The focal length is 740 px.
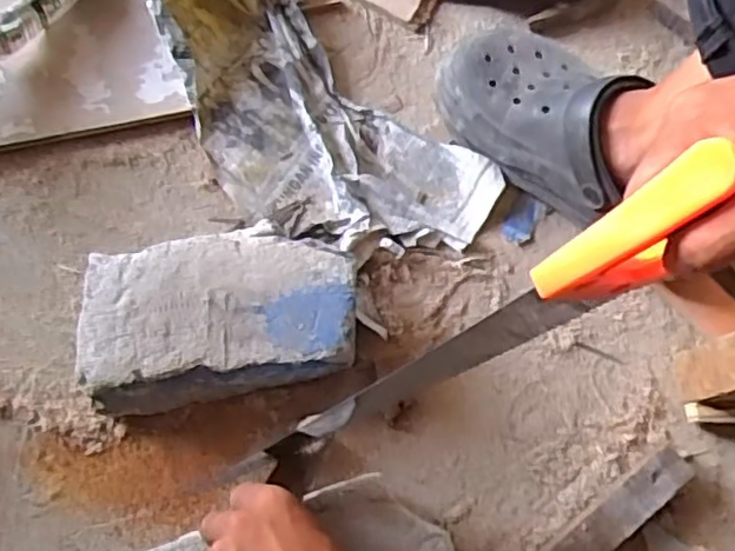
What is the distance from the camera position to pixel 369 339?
602mm

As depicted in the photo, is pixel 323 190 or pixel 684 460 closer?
pixel 684 460

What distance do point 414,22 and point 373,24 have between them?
37 millimetres

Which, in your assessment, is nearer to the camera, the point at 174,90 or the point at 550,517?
the point at 550,517

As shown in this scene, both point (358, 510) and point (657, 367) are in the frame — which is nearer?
point (358, 510)

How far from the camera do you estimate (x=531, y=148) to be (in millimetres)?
585

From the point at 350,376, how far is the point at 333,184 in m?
0.163

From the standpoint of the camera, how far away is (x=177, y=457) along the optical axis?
1.914ft

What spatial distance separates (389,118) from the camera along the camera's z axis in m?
0.659

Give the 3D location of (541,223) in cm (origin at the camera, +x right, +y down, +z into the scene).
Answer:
(15.0, -4.5, 63.8)

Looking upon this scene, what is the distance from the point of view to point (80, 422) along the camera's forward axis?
0.589 metres

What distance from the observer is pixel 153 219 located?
63.6 cm

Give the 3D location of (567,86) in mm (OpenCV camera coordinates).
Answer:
(157, -148, 580)

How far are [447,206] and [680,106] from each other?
344 millimetres

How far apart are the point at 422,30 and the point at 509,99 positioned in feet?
0.463

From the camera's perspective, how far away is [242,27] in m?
0.667

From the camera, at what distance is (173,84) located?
656 mm

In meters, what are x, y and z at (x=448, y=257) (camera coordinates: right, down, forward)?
(0.068, -0.015, 0.626)

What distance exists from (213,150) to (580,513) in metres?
0.424

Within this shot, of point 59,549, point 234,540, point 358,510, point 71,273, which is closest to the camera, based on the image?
point 234,540

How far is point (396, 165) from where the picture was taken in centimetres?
65.2

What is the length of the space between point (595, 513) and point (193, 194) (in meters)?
0.416

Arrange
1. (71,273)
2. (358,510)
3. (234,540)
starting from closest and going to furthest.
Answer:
(234,540)
(358,510)
(71,273)
